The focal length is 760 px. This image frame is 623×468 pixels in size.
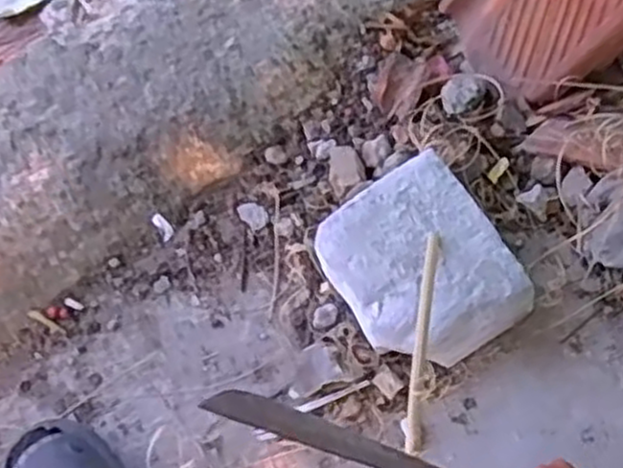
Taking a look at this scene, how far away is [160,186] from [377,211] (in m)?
0.32

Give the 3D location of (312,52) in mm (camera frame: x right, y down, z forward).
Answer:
(9, -252, 1113)

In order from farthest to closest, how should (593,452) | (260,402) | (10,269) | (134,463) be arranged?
(10,269)
(134,463)
(593,452)
(260,402)

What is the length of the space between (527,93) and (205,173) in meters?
0.46

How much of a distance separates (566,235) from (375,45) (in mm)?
383

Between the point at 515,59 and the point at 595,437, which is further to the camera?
the point at 515,59

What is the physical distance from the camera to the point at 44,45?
121.4 centimetres

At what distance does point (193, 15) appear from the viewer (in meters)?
1.15

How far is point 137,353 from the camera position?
1046mm

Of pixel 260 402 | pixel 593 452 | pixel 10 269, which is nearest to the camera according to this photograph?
pixel 260 402

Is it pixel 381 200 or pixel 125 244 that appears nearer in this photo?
pixel 381 200

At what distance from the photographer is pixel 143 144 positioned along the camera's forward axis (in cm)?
108.9

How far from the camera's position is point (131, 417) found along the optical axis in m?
1.01

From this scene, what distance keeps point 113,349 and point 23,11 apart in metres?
1.09

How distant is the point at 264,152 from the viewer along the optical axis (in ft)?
3.68

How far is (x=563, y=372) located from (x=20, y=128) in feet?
2.56

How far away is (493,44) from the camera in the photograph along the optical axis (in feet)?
3.43

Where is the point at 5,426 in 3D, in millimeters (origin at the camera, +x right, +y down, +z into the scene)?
(-375, 245, 1038)

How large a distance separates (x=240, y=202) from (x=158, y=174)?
11.1 cm

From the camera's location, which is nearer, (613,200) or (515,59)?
(613,200)

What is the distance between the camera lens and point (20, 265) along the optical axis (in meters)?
1.07

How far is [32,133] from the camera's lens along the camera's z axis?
111.2 centimetres

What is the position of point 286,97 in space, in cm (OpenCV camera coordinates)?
(-2.9, -18.8, 110.9)
